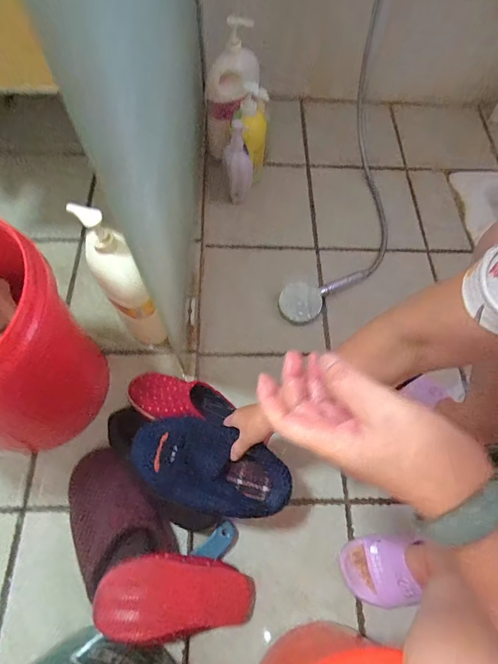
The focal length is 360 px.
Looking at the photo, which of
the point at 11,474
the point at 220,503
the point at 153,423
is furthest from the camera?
the point at 11,474

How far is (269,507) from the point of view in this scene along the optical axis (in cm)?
55.7

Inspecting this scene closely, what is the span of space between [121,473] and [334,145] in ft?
3.54

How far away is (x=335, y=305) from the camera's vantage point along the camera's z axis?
1104mm

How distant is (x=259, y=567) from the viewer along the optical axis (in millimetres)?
641

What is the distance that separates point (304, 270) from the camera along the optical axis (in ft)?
3.04

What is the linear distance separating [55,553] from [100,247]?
0.52m

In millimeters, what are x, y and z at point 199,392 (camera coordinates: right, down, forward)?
(-91, 112, 664)

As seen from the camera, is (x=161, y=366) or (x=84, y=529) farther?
(x=161, y=366)

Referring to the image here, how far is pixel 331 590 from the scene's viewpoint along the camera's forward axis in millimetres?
632

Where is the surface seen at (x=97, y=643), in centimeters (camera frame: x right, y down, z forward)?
(-20.2, 41.4, 48.1)

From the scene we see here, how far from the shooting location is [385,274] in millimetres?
999

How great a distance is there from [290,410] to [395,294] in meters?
0.91

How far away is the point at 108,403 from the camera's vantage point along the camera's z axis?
724 mm

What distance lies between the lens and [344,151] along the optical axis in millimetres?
1153

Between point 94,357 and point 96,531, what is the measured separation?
0.31 meters

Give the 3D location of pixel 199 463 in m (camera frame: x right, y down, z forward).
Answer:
(-0.079, 0.210, 0.577)

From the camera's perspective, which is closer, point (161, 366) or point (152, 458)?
point (152, 458)

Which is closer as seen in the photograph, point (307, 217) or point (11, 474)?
point (11, 474)

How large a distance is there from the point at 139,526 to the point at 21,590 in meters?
0.22

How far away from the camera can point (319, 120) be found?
1088 mm

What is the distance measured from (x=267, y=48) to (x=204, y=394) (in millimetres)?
1068

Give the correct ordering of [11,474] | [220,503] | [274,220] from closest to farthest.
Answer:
1. [220,503]
2. [11,474]
3. [274,220]
